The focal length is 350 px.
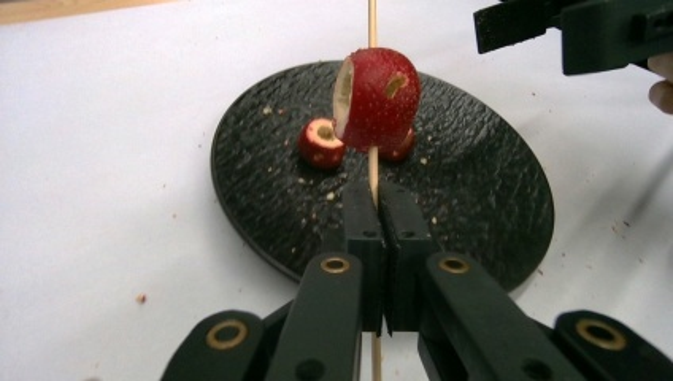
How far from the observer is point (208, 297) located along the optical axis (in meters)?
0.164

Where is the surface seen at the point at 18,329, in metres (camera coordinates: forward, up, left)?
(0.145, -0.058, 0.134)

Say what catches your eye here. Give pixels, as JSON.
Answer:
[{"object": "thin wooden skewer", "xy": [370, 170]}]

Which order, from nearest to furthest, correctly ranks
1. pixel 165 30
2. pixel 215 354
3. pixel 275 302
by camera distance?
pixel 215 354
pixel 275 302
pixel 165 30

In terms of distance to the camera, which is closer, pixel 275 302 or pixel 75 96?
pixel 275 302

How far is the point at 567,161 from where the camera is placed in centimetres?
27.1

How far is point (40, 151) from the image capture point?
0.207m

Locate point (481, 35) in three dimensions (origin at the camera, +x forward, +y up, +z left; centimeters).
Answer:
(19.9, 9.0, -8.4)

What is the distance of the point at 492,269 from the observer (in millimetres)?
173

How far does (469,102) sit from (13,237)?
296 millimetres

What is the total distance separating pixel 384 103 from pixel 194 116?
201 millimetres

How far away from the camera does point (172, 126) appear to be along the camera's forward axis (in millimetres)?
236

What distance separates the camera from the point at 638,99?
352mm

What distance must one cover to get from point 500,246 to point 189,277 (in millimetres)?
162

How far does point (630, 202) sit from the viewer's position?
24.9 cm

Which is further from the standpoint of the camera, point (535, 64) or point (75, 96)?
point (535, 64)

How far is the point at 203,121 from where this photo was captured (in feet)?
0.797

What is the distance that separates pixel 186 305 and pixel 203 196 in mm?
66
